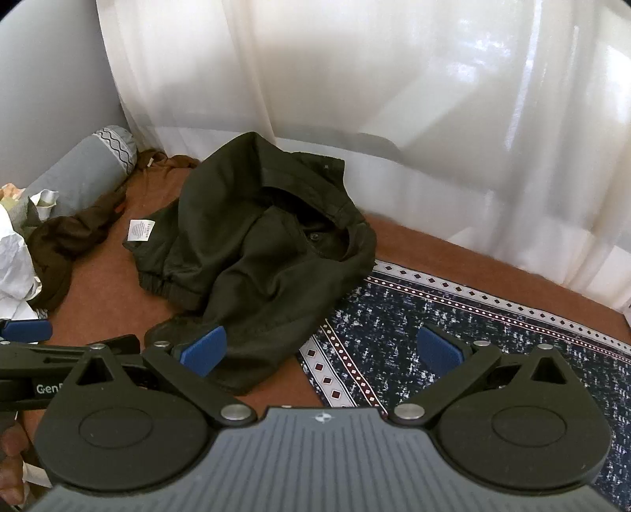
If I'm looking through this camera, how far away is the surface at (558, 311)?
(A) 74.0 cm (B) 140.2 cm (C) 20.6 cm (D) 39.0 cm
D
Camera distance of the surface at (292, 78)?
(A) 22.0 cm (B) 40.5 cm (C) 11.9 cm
B
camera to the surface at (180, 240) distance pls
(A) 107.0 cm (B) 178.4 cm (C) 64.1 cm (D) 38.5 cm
D
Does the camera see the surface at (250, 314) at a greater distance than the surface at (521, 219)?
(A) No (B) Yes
A
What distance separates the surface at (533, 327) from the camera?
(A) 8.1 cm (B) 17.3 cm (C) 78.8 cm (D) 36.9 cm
D
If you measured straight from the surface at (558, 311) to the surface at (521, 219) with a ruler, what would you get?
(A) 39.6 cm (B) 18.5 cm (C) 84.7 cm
B
